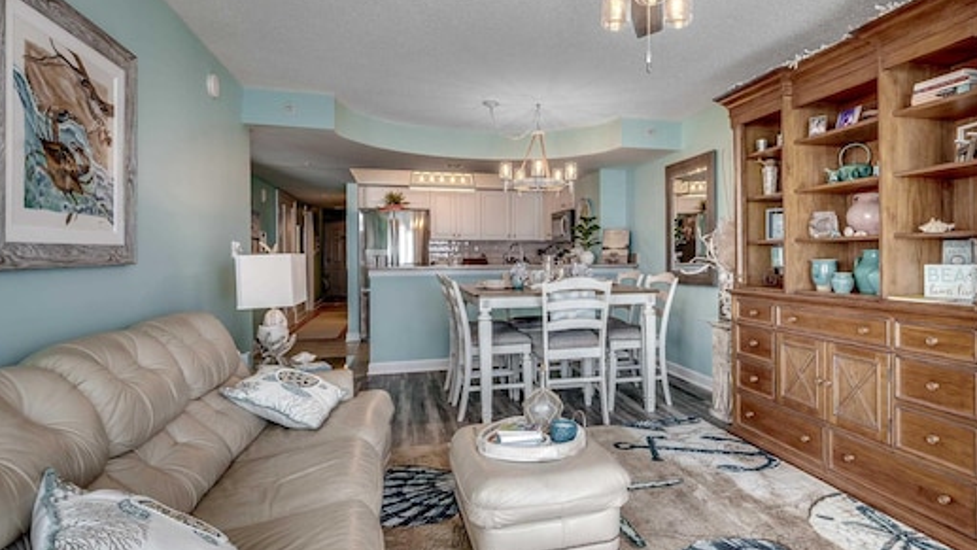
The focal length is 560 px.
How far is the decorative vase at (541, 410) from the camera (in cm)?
231.4
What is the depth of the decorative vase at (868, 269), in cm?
303.5
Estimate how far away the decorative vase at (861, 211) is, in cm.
305.5
